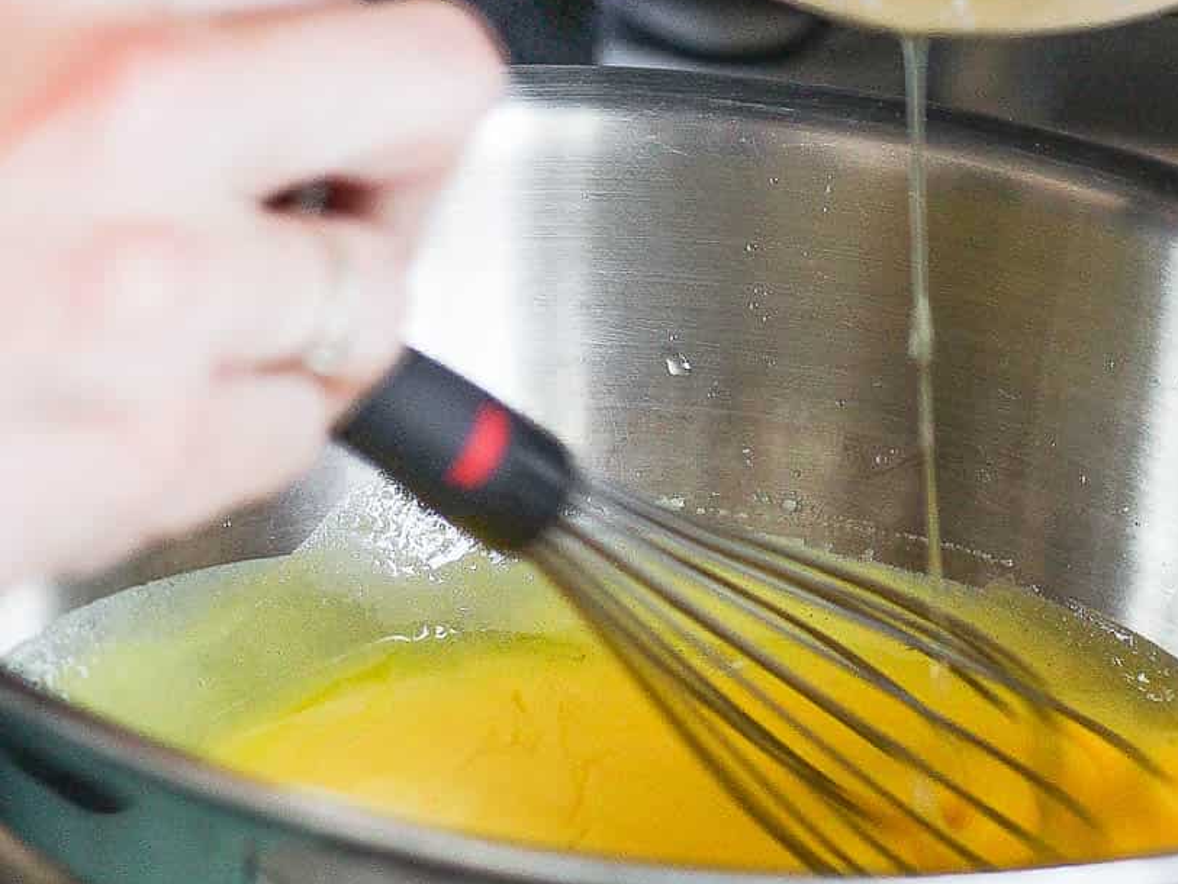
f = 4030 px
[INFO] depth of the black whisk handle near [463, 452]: 508 mm
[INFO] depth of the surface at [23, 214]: 428 mm
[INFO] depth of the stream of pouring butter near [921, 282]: 573 mm
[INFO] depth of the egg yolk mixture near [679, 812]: 577 mm
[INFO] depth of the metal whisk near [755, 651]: 569 mm
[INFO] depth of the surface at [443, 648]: 627 mm
